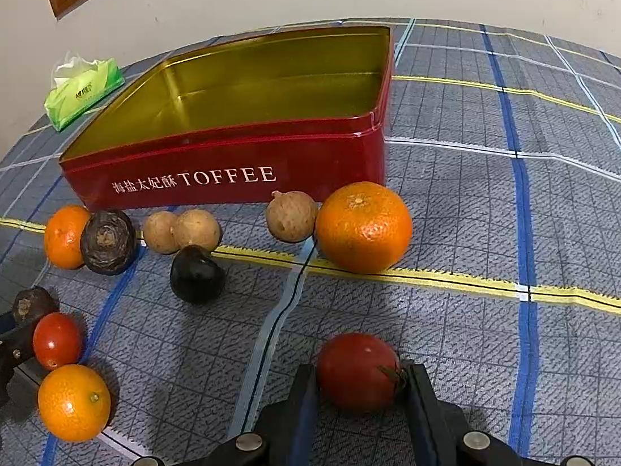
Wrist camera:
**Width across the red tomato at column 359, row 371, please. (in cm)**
roughly 2.7 cm

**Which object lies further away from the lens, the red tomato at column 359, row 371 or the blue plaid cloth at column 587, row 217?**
The blue plaid cloth is further.

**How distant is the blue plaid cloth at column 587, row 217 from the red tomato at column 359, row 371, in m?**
Roughly 0.159 m in a straight line.

